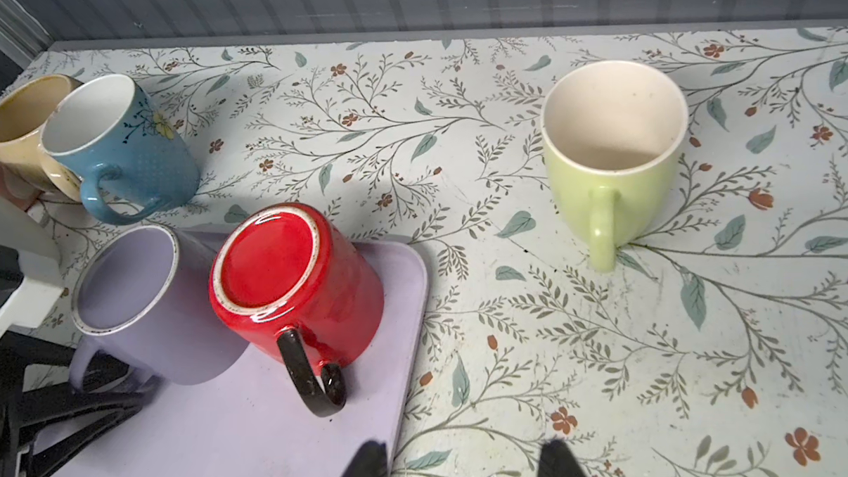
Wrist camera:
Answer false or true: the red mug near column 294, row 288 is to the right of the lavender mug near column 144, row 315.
true
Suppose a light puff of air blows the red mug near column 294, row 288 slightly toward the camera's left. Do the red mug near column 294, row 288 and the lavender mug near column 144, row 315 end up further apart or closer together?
closer together
